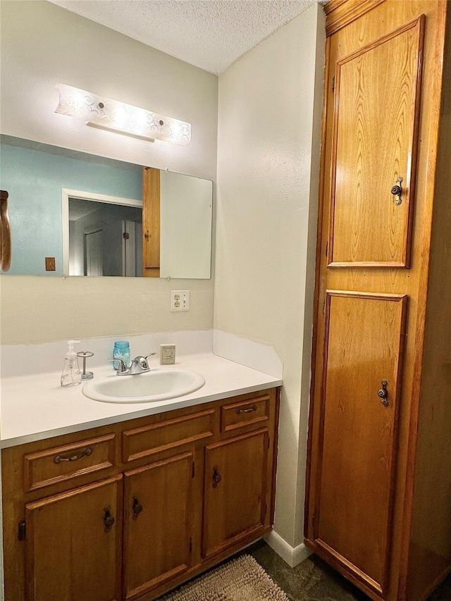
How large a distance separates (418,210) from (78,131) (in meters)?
1.43

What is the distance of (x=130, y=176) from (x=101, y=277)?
512mm

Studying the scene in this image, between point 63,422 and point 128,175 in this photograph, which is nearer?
point 63,422

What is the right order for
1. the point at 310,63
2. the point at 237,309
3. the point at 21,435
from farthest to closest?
the point at 237,309, the point at 310,63, the point at 21,435

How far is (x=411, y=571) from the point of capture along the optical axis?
1.22 meters

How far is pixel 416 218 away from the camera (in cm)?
116

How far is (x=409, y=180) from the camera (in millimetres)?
1163

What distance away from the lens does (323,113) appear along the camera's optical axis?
1.45 meters

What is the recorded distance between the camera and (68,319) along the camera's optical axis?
1.57 metres

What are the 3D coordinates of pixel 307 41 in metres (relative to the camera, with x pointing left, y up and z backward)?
(-0.34, 1.08, -1.44)

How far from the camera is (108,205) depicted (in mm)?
1629

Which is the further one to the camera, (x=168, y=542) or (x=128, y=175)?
(x=128, y=175)

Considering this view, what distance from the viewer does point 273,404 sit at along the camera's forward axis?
160 centimetres

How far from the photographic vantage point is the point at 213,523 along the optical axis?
1.44 metres

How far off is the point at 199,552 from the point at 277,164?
1708mm

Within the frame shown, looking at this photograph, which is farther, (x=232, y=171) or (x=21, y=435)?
(x=232, y=171)

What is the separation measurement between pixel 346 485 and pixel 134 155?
1762 millimetres

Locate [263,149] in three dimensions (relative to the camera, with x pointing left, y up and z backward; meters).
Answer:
(-0.19, 0.74, -1.67)

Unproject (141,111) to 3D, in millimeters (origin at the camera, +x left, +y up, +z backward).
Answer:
(399, 895, -1632)

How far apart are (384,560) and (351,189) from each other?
1387 mm

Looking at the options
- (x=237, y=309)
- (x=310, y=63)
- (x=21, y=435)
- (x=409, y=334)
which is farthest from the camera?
(x=237, y=309)

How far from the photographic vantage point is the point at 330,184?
1.44 meters

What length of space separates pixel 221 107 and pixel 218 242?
2.46 ft
